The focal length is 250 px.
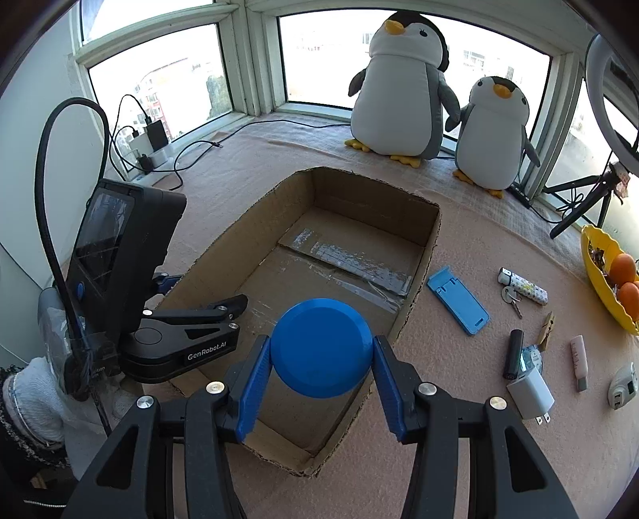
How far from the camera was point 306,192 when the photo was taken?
0.29 metres

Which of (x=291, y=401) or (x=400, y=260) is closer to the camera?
(x=291, y=401)

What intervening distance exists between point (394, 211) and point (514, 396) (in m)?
0.23

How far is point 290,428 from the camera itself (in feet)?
0.55

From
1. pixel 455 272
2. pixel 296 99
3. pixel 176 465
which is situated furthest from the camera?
pixel 296 99

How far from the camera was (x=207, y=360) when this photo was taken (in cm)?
13.9

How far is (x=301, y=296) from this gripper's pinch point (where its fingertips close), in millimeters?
113

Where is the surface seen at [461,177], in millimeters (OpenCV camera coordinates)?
(251, -179, 364)

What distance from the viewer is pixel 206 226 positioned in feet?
1.03

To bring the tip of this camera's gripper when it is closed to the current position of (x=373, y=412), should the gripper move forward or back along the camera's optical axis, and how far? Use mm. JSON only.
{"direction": "forward", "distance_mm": 48}

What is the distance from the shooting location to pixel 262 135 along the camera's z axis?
493mm

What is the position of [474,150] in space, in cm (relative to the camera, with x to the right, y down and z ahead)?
(25.6, -21.1, 31.1)

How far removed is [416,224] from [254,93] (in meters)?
0.61

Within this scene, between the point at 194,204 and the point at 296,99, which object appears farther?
the point at 296,99

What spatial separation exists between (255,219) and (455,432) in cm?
23.8

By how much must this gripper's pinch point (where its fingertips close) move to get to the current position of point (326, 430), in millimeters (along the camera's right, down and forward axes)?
(4, 83, 37)

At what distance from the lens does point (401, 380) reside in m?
0.08

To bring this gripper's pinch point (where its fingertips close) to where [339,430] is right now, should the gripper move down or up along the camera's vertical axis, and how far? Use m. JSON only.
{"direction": "down", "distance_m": 0.063}

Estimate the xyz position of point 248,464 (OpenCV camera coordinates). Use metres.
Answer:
(-0.059, 0.153, 0.153)

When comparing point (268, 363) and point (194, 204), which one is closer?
point (268, 363)

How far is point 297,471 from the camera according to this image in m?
0.11

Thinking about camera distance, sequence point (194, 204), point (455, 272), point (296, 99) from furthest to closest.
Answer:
point (296, 99)
point (194, 204)
point (455, 272)

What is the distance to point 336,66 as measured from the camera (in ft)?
1.42

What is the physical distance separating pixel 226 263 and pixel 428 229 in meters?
0.21

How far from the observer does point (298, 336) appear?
112 millimetres

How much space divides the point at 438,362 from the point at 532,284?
17.4cm

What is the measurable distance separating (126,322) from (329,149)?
44.1 centimetres
